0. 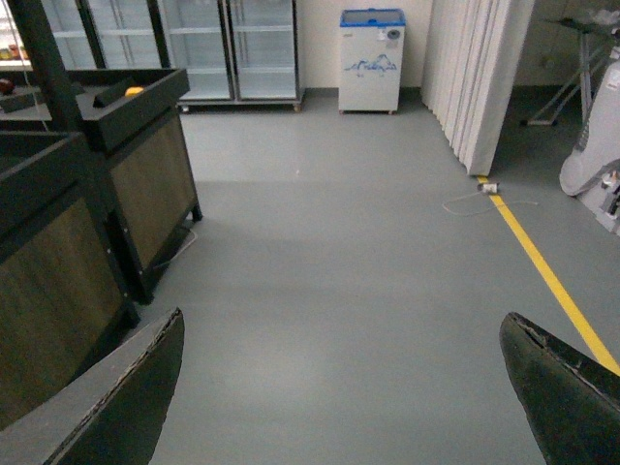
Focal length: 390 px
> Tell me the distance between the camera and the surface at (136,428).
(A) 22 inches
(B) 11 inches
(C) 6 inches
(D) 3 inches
D
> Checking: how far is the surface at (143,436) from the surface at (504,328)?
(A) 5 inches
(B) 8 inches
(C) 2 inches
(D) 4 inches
D
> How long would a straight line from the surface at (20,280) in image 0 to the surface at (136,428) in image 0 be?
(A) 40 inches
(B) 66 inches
A
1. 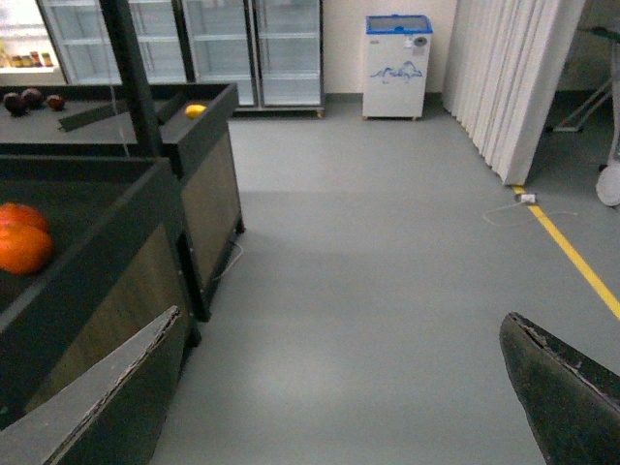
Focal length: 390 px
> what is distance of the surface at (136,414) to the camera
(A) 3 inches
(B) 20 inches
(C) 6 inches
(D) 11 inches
A
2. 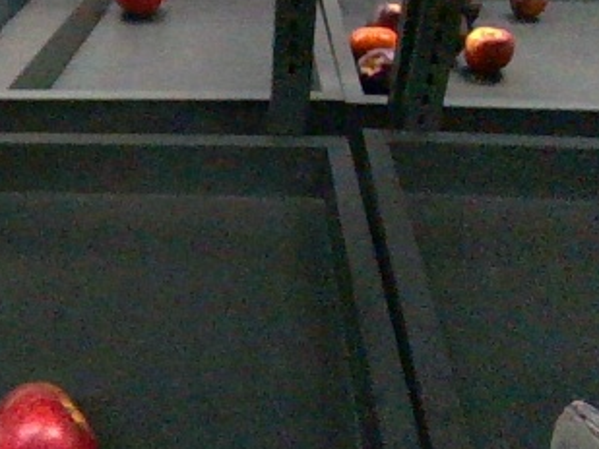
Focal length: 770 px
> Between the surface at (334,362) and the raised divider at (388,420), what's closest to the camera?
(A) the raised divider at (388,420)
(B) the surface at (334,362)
A
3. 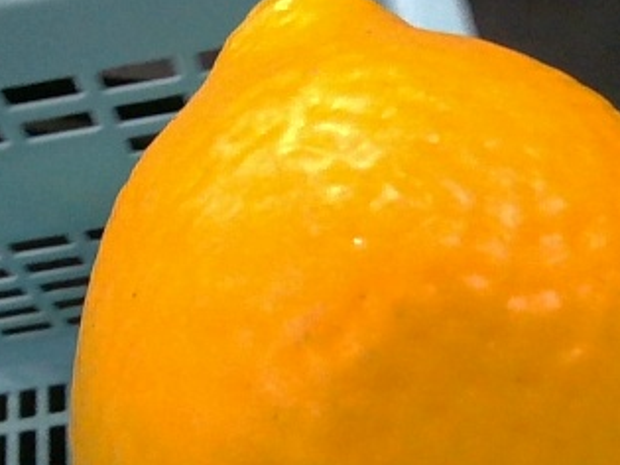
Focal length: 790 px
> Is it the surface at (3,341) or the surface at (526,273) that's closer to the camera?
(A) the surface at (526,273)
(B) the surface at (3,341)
A
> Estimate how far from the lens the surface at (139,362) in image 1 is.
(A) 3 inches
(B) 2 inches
A
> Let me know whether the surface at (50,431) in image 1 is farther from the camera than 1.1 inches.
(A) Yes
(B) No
A
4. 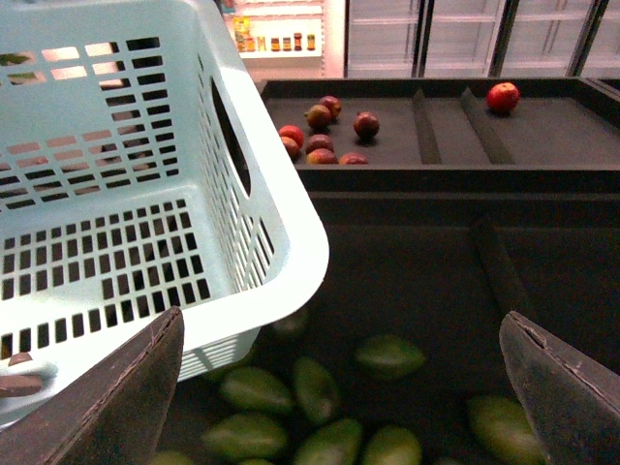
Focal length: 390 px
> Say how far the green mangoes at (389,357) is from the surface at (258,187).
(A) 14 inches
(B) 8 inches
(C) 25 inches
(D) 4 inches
A
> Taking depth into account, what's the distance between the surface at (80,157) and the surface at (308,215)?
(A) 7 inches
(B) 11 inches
B
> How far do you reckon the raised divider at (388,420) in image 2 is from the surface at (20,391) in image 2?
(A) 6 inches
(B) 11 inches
B
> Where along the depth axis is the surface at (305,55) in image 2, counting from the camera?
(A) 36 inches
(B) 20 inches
A
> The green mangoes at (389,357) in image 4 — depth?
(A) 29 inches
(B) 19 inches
B
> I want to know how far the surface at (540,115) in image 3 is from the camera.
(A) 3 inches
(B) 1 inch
A
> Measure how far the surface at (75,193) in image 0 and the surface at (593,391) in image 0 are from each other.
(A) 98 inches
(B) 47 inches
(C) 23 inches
B
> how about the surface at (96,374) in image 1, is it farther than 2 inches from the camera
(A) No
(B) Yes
B
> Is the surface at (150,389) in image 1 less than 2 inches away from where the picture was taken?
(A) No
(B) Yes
A
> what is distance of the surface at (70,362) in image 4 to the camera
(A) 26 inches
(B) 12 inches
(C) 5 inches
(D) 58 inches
C
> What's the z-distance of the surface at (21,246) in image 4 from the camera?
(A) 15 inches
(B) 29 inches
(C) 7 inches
A
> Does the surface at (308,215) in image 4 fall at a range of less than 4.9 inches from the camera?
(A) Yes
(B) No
B
